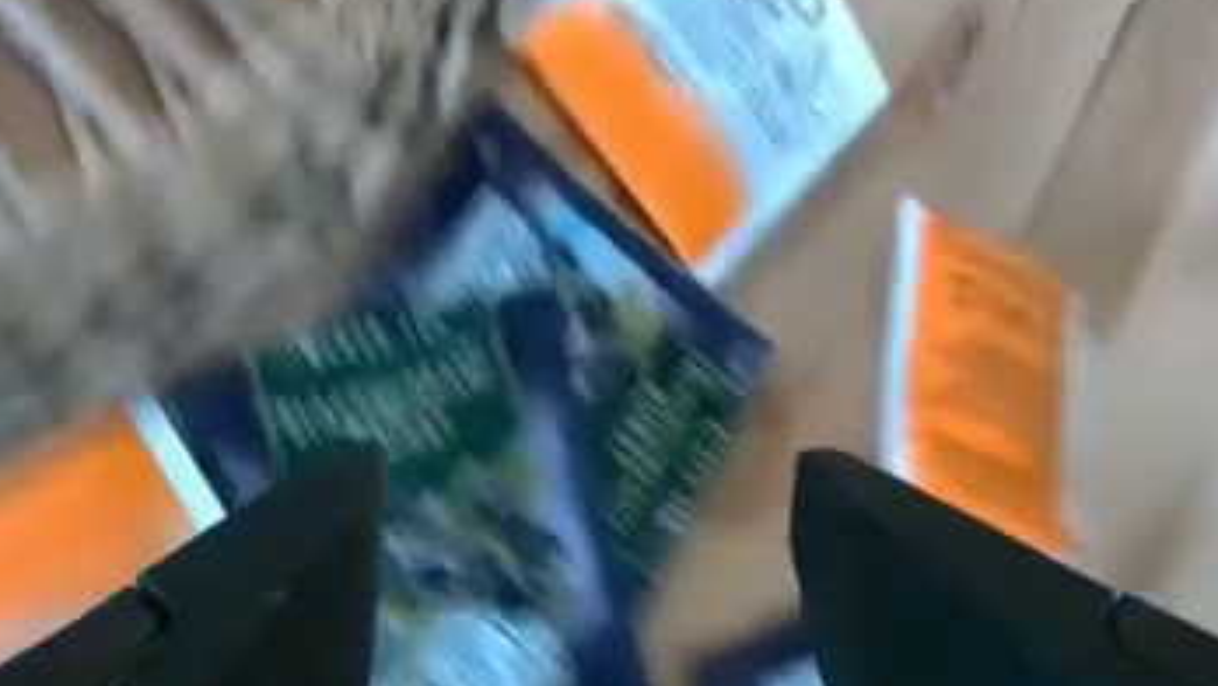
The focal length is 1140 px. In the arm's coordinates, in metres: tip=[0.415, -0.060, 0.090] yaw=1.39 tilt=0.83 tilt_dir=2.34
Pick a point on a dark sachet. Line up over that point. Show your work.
Dark sachet: at (512, 666)
Spot straight below the gripper: (305, 561)
Offset right in the image ≈ 0.035 m
Offset up in the image ≈ -0.016 m
Image right, in the arm's axes = (cos(yaw), sin(yaw)) = (cos(1.39), sin(1.39)) = (0.180, 0.984)
Image up, in the arm's axes = (-sin(yaw), cos(yaw)) = (-0.984, 0.180)
Move = offset right · image right + offset up · image up = 0.035 · (0.180, 0.984) + (-0.016) · (-0.984, 0.180) = (0.022, 0.032) m
New position = tip + move = (0.415, -0.060) + (0.022, 0.032) = (0.437, -0.028) m
Length of the move = √(0.022² + 0.032²) = 0.039 m
Lined up already (within 0.02 m)? 0.039 ≥ 0.02, so no
